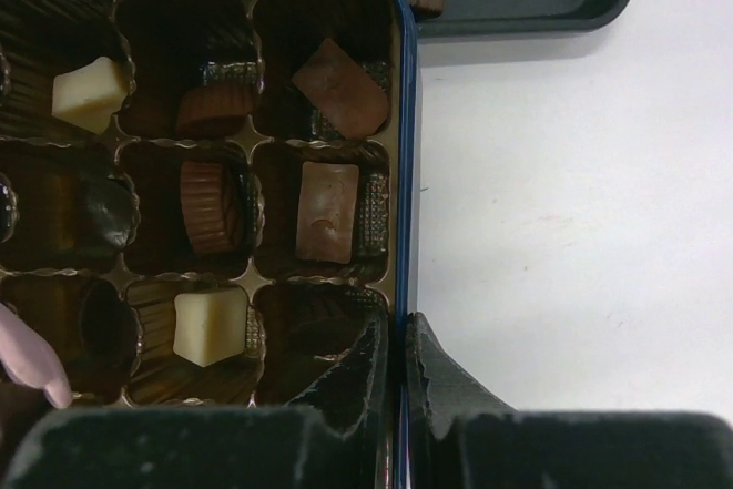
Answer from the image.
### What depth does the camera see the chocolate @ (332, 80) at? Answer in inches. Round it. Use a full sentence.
The distance from the camera to the chocolate @ (332, 80) is 7 in.

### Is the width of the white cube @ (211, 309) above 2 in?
no

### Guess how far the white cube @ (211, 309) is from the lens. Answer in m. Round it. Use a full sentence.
From the lens, the white cube @ (211, 309) is about 0.18 m away.

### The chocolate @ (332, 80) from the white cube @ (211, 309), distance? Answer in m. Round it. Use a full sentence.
The estimated distance from the white cube @ (211, 309) to the chocolate @ (332, 80) is 0.10 m.

